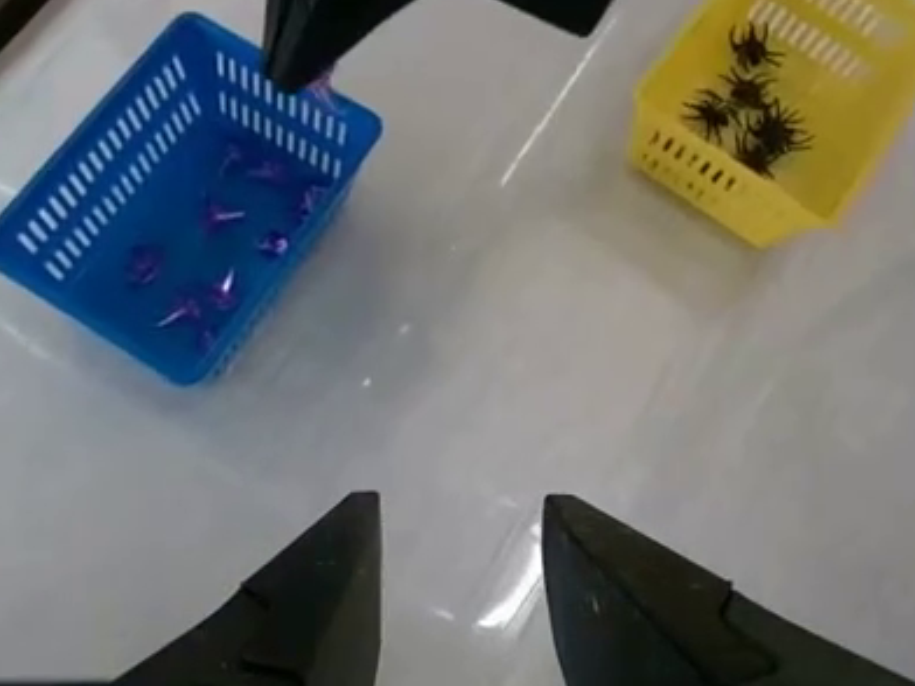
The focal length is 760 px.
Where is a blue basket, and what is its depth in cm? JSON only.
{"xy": [194, 141], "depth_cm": 39.2}
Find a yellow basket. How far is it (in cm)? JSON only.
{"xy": [860, 36], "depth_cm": 41.0}
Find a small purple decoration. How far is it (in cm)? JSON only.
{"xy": [185, 313], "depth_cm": 37.0}
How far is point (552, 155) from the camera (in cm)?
41.1
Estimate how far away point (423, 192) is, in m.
0.400
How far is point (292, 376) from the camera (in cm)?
36.9
